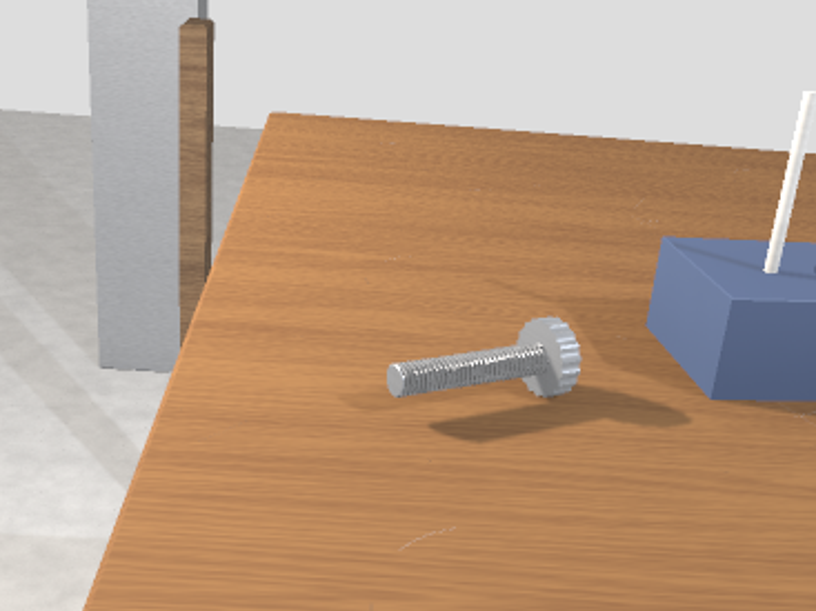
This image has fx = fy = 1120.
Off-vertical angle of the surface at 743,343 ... 0 degrees
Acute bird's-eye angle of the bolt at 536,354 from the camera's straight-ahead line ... 59 degrees
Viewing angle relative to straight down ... 70 degrees
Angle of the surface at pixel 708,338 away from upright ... 0 degrees
